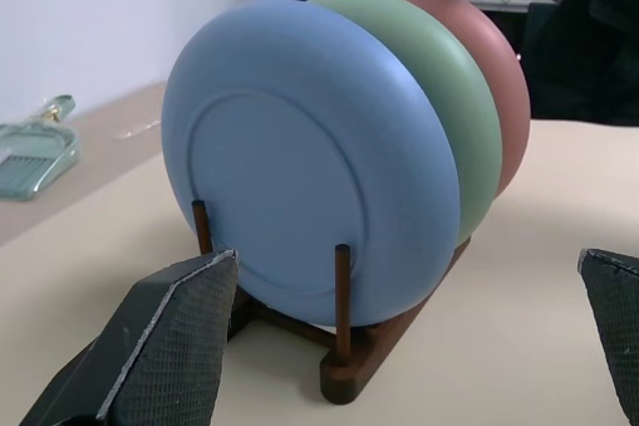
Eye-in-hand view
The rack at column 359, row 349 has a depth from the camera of 28.6 centimeters.
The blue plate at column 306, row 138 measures 17.5 centimeters across.
